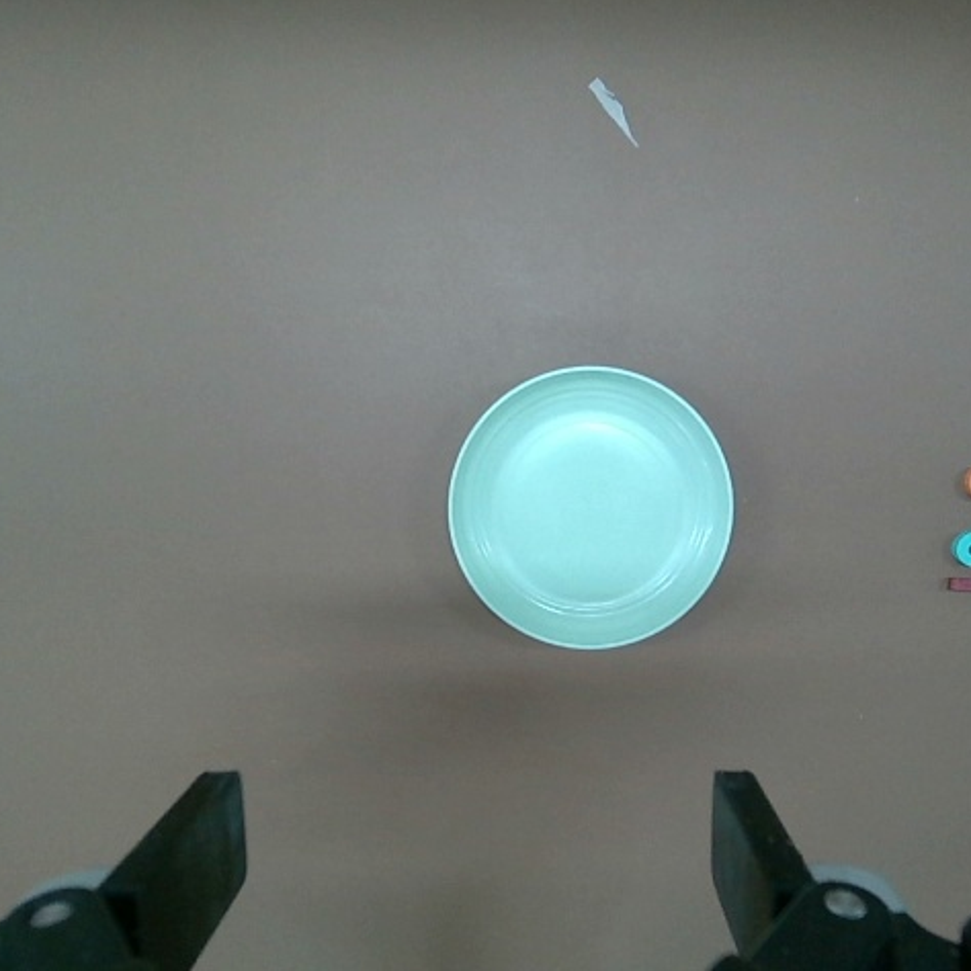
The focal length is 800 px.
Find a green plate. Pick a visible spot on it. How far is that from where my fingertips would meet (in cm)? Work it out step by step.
Where the fingertips would meet: pixel (480, 788), depth ≈ 16.4 cm
Green plate: pixel (590, 507), depth ≈ 57.1 cm
Forward = object depth - fingertip depth = 57.1 - 16.4 = 40.7 cm
Right of the fingertips ≈ 5.4 cm
Down from the fingertips ≈ -4.9 cm
Straight-line distance = √(forward² + right² + down²) = √(40.7² + 5.4² + (-4.9)²) = 41.3 cm
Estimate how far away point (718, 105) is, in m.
0.55
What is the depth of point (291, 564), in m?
0.58
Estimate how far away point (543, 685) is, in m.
0.59
